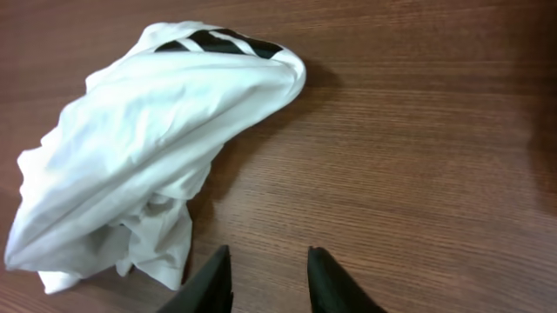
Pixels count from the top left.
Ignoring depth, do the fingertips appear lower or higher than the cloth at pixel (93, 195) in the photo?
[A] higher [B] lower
B

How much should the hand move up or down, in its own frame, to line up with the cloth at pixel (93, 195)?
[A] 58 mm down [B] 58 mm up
A

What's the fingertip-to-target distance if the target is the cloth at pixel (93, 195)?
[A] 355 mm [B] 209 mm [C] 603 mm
B

